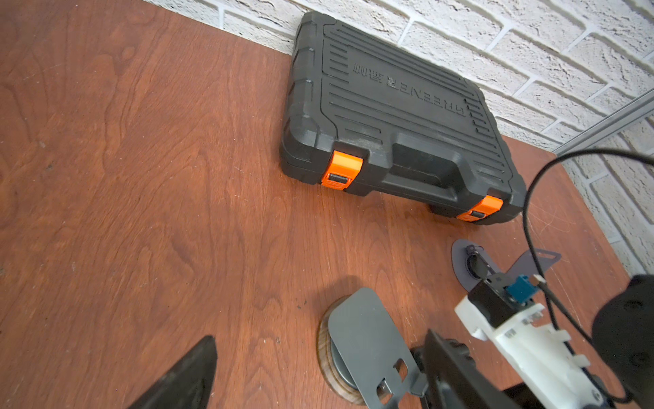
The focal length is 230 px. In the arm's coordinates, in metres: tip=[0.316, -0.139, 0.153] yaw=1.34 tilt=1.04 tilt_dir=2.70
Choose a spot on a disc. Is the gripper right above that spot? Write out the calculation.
Disc: pixel (335, 379)
Spot straight below the gripper: (270, 349)
Error right in the picture ≈ 0.061 m
Error up in the picture ≈ -0.023 m
Picture right, in the arm's axes = (cos(yaw), sin(yaw)) = (cos(1.34), sin(1.34)) = (0.229, 0.973)
Picture up, in the arm's axes = (-sin(yaw), cos(yaw)) = (-0.973, 0.229)
Move = error right × picture right + error up × picture up = 0.061 × (0.229, 0.973) + (-0.023) × (-0.973, 0.229) = (0.036, 0.054) m
New position = tip + move = (0.316, -0.139) + (0.036, 0.054) = (0.352, -0.085) m
Distance to move = √(0.036² + 0.054²) = 0.065 m
Lined up (within 0.02 m)? 0.065 ≥ 0.02, so no
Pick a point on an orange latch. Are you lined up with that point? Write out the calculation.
Orange latch: pixel (343, 168)
Spot straight below the gripper: (270, 349)
Error right in the picture ≈ 0.057 m
Error up in the picture ≈ 0.172 m
Picture right, in the arm's axes = (cos(yaw), sin(yaw)) = (cos(1.34), sin(1.34)) = (0.229, 0.973)
Picture up, in the arm's axes = (-sin(yaw), cos(yaw)) = (-0.973, 0.229)
Move = error right × picture right + error up × picture up = 0.057 × (0.229, 0.973) + 0.172 × (-0.973, 0.229) = (-0.154, 0.095) m
New position = tip + move = (0.316, -0.139) + (-0.154, 0.095) = (0.162, -0.044) m
Distance to move = √((-0.154)² + 0.095²) = 0.181 m
Lined up (within 0.02 m)? 0.181 ≥ 0.02, so no
